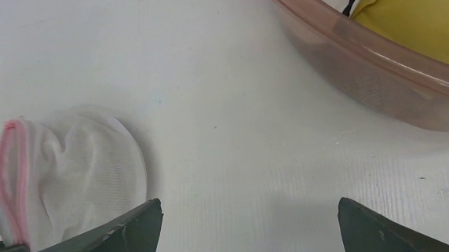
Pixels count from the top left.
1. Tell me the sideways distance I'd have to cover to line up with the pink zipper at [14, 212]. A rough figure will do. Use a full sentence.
With respect to the gripper tips, the lateral displacement of the pink zipper at [14, 212] is 21cm to the left.
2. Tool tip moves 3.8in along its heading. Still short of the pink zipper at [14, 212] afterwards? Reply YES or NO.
NO
